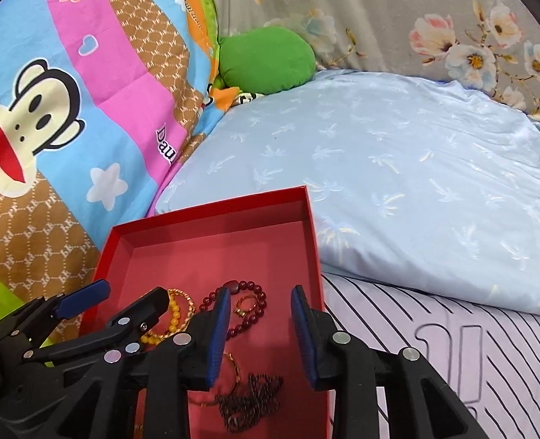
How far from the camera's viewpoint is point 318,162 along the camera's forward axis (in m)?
0.322

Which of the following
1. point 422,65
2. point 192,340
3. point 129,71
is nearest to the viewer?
point 192,340

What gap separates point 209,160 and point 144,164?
0.376 ft

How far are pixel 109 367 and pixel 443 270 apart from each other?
0.814 feet

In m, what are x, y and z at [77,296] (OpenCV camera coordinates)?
(-0.153, 0.058, 0.133)

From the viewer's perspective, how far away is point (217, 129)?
501 mm

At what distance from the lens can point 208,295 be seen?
21.6cm

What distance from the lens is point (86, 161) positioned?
0.235m

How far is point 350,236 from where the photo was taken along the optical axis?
0.721 feet

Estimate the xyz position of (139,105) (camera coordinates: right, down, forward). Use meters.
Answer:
(-0.209, -0.191, 0.310)

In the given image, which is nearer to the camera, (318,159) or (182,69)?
(318,159)

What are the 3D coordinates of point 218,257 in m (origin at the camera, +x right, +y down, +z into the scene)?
(-0.054, 0.039, 0.242)

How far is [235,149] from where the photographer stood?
396mm

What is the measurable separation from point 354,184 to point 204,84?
16.33 inches

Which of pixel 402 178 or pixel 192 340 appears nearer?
pixel 192 340

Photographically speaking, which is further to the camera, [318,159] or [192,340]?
[318,159]

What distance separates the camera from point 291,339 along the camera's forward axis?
0.569 feet

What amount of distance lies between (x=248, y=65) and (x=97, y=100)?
0.508 m

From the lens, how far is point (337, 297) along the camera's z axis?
0.690 feet

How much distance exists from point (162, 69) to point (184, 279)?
385 millimetres

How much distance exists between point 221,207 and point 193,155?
238mm

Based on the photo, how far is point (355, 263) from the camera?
21.4 centimetres

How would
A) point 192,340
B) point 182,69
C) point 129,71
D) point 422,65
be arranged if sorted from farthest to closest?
point 422,65
point 182,69
point 129,71
point 192,340
